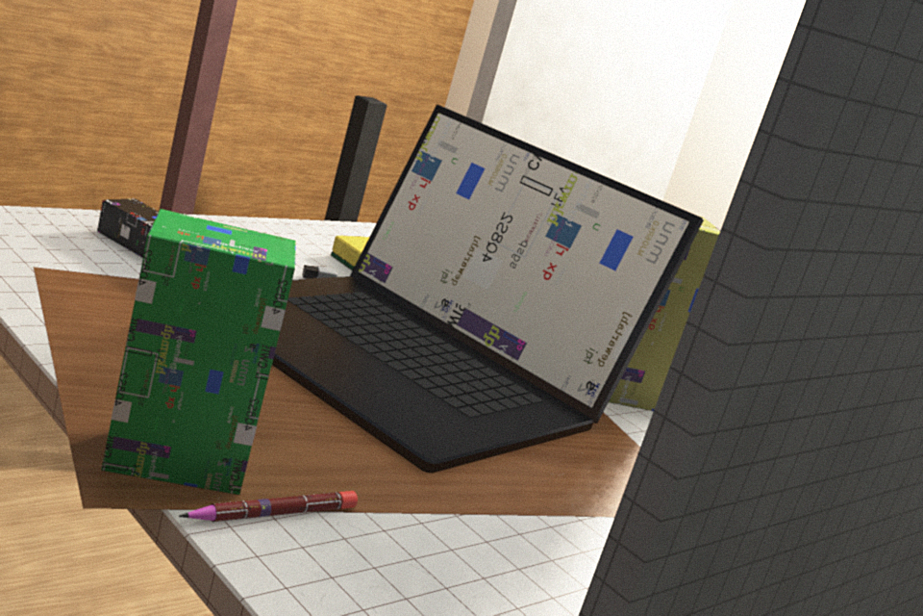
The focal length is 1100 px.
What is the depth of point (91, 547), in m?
2.192
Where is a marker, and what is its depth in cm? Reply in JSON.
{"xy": [274, 506], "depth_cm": 75.1}
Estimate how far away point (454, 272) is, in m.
1.177
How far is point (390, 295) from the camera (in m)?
1.217
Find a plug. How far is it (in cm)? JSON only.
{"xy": [317, 272], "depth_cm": 123.4}
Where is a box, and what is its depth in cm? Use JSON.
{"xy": [198, 352], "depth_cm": 72.9}
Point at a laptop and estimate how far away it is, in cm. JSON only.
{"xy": [486, 299], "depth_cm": 114.8}
